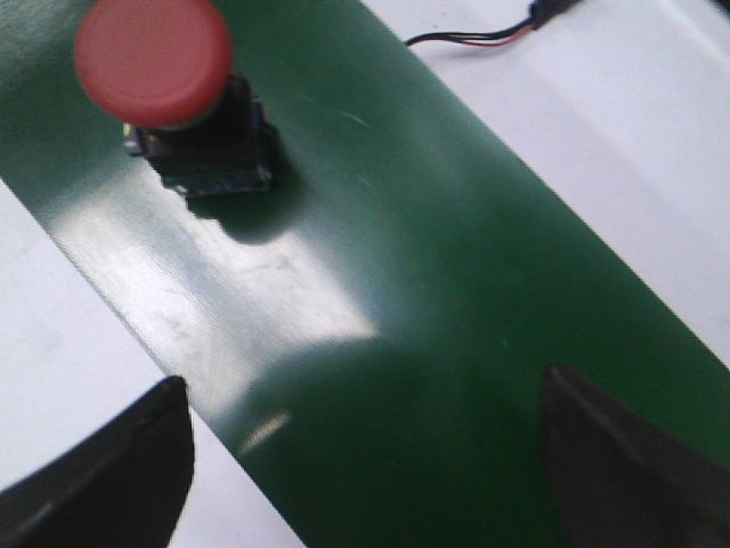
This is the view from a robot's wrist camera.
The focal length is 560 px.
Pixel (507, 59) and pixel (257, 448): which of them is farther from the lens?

Pixel (507, 59).

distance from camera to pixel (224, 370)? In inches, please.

7.6 inches.

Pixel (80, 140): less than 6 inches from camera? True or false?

False.

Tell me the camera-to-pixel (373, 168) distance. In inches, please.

8.1 inches.

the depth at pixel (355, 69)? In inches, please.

8.4 inches.

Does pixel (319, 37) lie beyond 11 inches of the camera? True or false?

False.

